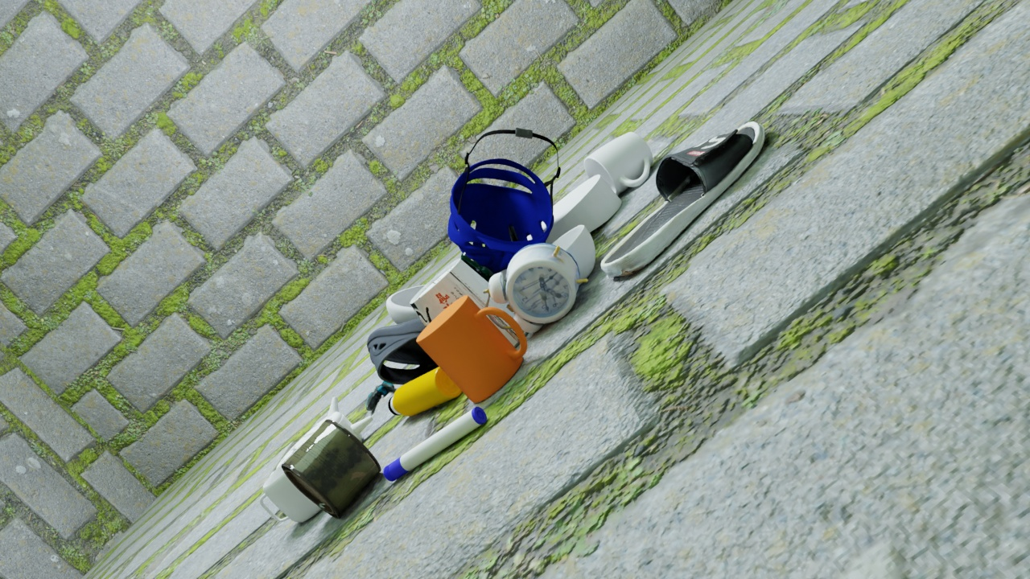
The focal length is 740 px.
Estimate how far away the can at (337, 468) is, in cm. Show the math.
Opposite edges: (360, 438), (306, 497)
Real size ≈ 9.3 cm
Size in the image = √((360 - 306)² + (497 - 438)²) = 80 px
Depth = focal length × real size / size in the image = 740 × 9.3 / 80 = 86.0 cm
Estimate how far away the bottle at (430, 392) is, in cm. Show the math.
Opposite edges: (389, 410), (451, 379)
Real size ≈ 8.9 cm
Size in the image = √((451 - 389)² + (410 - 379)²) = 69 px
Depth = focal length × real size / size in the image = 740 × 8.9 / 69 = 95.4 cm
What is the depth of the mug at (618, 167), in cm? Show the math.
Opposite edges: (588, 177), (647, 144)
Real size ≈ 11.1 cm
Size in the image = √((647 - 588)² + (177 - 144)²) = 68 px
Depth = focal length × real size / size in the image = 740 × 11.1 / 68 = 120.8 cm
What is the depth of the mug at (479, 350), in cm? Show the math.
Opposite edges: (444, 308), (510, 378)
Real size ≈ 10.8 cm
Size in the image = √((510 - 444)² + (378 - 308)²) = 96 px
Depth = focal length × real size / size in the image = 740 × 10.8 / 96 = 83.3 cm
